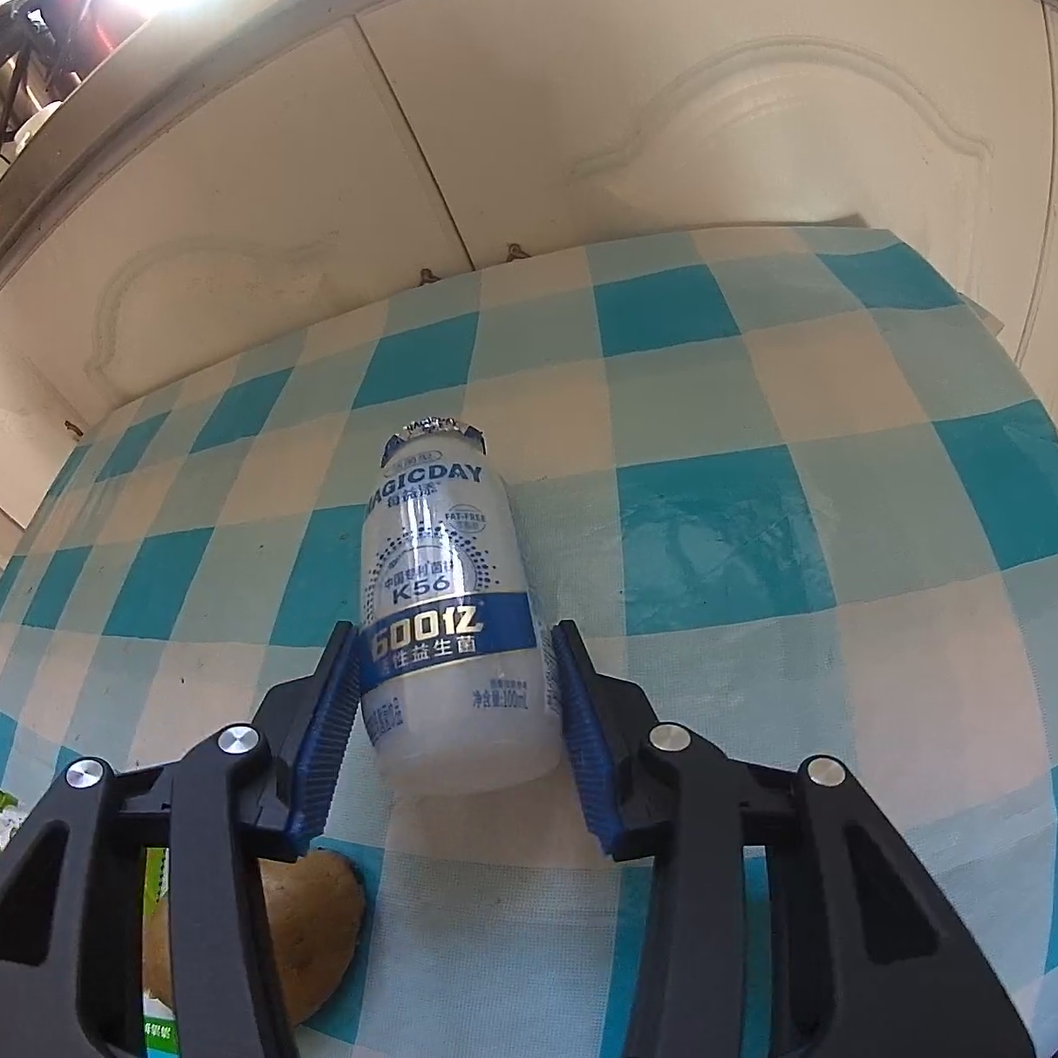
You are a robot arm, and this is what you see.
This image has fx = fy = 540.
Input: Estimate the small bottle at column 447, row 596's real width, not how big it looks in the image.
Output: It's about 37 millimetres across.
